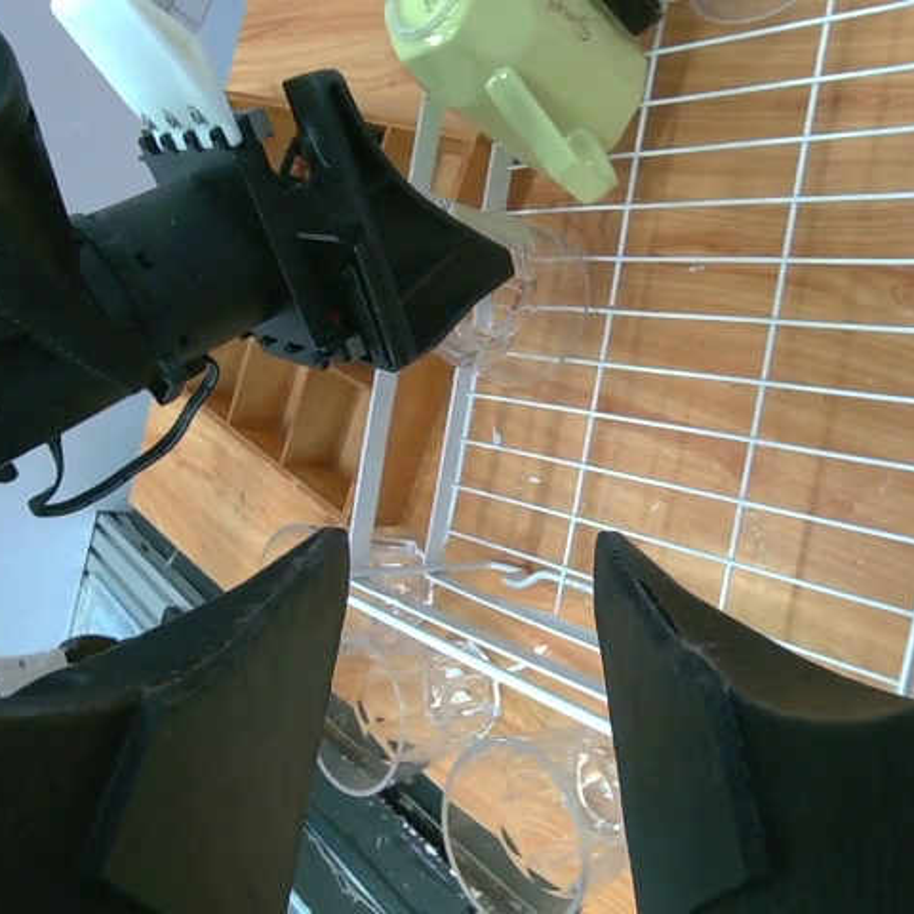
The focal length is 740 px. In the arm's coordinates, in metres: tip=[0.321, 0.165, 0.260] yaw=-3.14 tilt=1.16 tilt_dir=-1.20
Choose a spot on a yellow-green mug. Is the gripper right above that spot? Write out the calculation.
Yellow-green mug: pixel (547, 75)
Where the gripper would land: (825, 562)
Gap right in the picture: about -0.071 m
Gap up in the picture: about 0.212 m
Picture right, in the arm's axes = (cos(yaw), sin(yaw)) = (cos(-3.14), sin(-3.14)) = (-1.000, -0.002)
Picture up, in the arm's axes = (-sin(yaw), cos(yaw)) = (0.002, -1.000)
Move = gap right * picture right + gap up * picture up = -0.071 * (-1.000, -0.002) + 0.212 * (0.002, -1.000) = (0.071, -0.212) m
New position = tip + move = (0.321, 0.165) + (0.071, -0.212) = (0.392, -0.047) m
Distance to move = sqrt(0.071^2 + (-0.212)^2) = 0.224 m
Lined up (within 0.02 m)? 0.224 >= 0.02, so no
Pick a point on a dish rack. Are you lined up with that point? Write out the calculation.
Dish rack: pixel (766, 410)
Where the gripper would land: (825, 562)
Gap right in the picture: about -0.023 m
Gap up in the picture: about 0.074 m
Picture right, in the arm's axes = (cos(yaw), sin(yaw)) = (cos(-3.14), sin(-3.14)) = (-1.000, -0.002)
Picture up, in the arm's axes = (-sin(yaw), cos(yaw)) = (0.002, -1.000)
Move = gap right * picture right + gap up * picture up = -0.023 * (-1.000, -0.002) + 0.074 * (0.002, -1.000) = (0.023, -0.074) m
New position = tip + move = (0.321, 0.165) + (0.023, -0.074) = (0.344, 0.091) m
Distance to move = sqrt(0.023^2 + (-0.074)^2) = 0.077 m
Lined up (within 0.02 m)? 0.077 >= 0.02, so no
